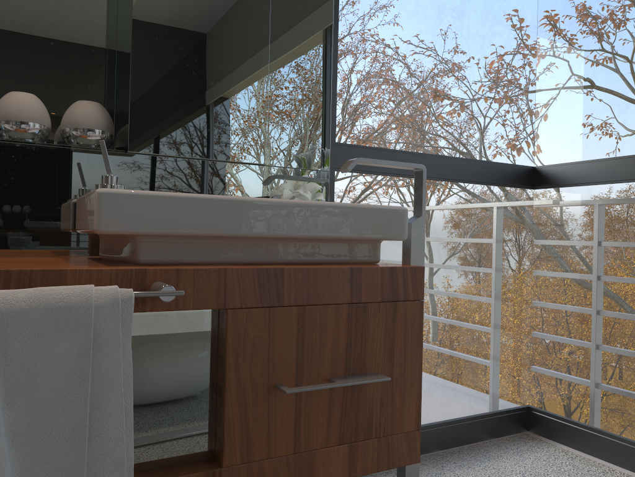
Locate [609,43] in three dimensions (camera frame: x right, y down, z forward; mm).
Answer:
(8030, -5188, 15103)

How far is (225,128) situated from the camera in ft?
5.14

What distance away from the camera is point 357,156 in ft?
6.01

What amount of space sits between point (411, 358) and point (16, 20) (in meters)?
1.39

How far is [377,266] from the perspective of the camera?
4.20ft

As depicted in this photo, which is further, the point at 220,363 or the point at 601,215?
the point at 601,215

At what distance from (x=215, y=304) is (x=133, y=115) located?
0.64 m

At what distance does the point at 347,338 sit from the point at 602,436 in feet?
4.25

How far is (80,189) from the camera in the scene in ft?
4.58

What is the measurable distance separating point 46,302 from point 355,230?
2.29 ft

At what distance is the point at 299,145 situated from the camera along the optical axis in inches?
67.1

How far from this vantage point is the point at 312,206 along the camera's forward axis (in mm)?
1264

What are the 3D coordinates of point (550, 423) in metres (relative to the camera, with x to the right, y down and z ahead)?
(0.91, 0.75, 2.16)

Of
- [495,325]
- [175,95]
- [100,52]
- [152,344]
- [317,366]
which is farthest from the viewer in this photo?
[495,325]

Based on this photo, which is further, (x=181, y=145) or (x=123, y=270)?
(x=181, y=145)

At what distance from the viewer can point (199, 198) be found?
1134 millimetres

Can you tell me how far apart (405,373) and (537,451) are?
3.41ft

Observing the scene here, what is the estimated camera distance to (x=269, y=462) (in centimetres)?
115

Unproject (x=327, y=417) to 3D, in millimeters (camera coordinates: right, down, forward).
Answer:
(21, 407, 1218)

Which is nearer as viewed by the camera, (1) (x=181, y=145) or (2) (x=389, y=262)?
(1) (x=181, y=145)

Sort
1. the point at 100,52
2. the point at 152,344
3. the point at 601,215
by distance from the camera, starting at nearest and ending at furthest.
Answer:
the point at 152,344 → the point at 100,52 → the point at 601,215

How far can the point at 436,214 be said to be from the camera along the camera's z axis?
14.7 ft

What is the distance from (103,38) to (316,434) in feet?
4.16
